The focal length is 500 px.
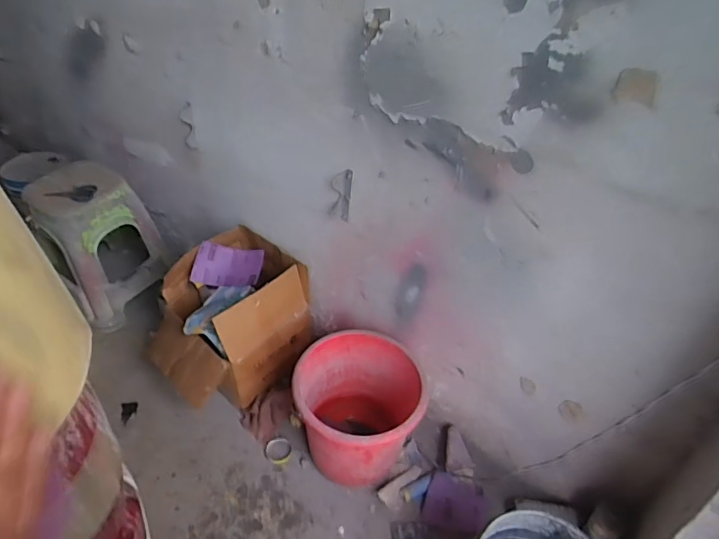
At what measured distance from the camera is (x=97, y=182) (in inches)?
69.88

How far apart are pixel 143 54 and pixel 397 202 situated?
1107mm

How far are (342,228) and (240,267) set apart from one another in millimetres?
416

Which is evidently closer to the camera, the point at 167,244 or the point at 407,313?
the point at 407,313

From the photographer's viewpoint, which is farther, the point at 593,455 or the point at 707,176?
the point at 593,455

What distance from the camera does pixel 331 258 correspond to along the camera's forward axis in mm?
1591

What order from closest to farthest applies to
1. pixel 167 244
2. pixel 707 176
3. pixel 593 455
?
1. pixel 707 176
2. pixel 593 455
3. pixel 167 244

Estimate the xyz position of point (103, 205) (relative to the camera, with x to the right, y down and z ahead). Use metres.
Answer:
(-0.880, -0.221, 1.690)

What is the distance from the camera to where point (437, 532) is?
1425 millimetres

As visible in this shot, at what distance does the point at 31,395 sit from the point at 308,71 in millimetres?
1169

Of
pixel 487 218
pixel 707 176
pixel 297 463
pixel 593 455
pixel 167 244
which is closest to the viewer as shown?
pixel 707 176

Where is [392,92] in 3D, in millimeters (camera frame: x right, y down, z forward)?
(76, -418, 1168)

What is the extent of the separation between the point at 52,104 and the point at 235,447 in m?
1.834

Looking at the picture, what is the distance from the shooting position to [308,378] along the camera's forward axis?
146.4 centimetres

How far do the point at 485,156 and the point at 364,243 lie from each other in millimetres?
474

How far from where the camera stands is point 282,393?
162.6 centimetres

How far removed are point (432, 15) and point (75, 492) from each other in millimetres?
1017

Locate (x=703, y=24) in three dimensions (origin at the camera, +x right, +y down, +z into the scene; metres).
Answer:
(0.514, -0.368, 0.749)

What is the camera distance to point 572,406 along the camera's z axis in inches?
50.09

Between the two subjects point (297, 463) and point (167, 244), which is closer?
point (297, 463)

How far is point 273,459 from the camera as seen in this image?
1.514 meters

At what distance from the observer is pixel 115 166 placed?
2213 millimetres

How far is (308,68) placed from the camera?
128.6 cm
